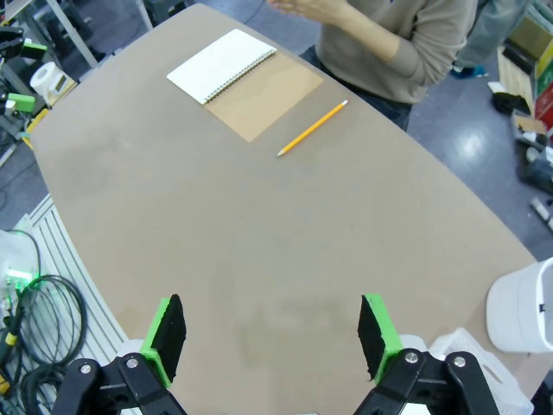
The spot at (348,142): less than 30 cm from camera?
No.
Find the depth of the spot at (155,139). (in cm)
~57.0 cm.
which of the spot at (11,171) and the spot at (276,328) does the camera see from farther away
The spot at (11,171).
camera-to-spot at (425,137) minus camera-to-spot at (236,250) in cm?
~104.8 cm.
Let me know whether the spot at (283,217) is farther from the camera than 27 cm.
Yes.
